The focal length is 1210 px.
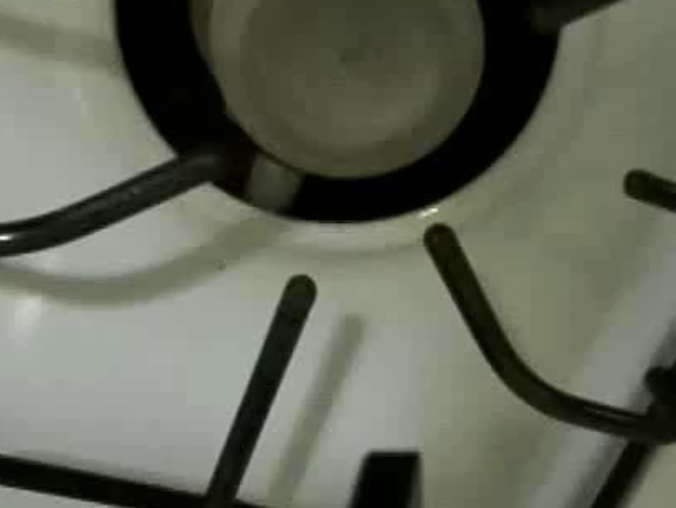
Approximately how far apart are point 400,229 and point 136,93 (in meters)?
0.07

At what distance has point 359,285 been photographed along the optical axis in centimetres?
29.9

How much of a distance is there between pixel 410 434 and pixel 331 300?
4.7cm

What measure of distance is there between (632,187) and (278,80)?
0.09m

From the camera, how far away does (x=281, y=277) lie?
297 millimetres

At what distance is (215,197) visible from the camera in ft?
0.94

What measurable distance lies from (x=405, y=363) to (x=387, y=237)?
0.04m

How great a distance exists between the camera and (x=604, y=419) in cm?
31.9

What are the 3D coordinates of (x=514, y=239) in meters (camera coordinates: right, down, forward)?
(0.044, -0.004, 0.296)

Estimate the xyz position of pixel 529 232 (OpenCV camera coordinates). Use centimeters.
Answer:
(4.7, -0.5, 29.6)

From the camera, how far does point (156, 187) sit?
0.27 meters

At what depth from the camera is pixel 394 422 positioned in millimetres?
319

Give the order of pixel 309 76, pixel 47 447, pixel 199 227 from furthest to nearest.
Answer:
pixel 47 447, pixel 199 227, pixel 309 76

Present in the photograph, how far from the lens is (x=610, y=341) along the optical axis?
0.31m

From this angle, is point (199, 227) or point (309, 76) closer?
point (309, 76)

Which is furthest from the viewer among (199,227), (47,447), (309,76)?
(47,447)

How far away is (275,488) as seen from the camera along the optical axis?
0.33 m

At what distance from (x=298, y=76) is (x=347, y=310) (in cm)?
6.3

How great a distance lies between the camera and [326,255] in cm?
29.4

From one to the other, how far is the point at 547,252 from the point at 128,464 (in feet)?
0.40

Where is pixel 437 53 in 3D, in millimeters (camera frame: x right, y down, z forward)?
(22, -43, 268)

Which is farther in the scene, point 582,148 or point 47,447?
point 47,447
